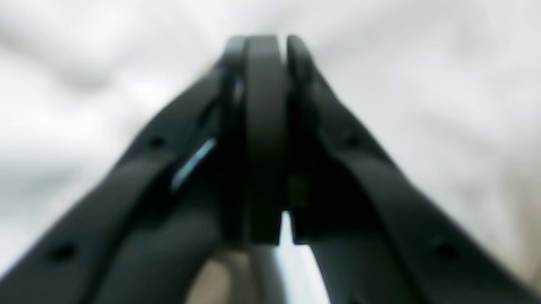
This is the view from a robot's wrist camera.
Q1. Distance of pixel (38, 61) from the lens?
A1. Roughly 0.130 metres.

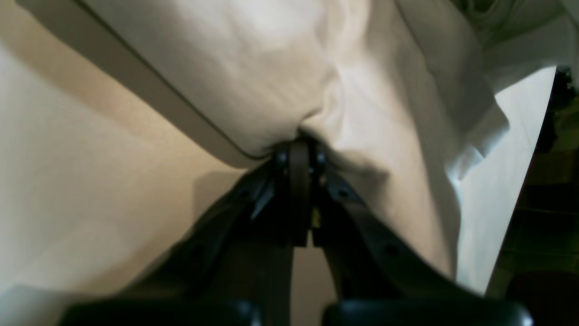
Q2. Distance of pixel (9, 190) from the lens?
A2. Roughly 0.070 metres.

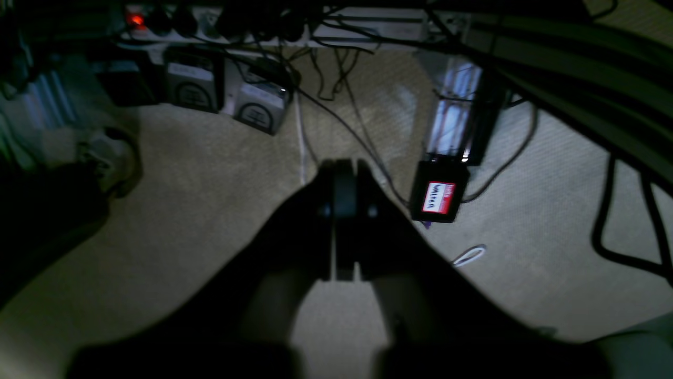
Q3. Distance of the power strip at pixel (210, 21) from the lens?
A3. Roughly 0.393 metres.

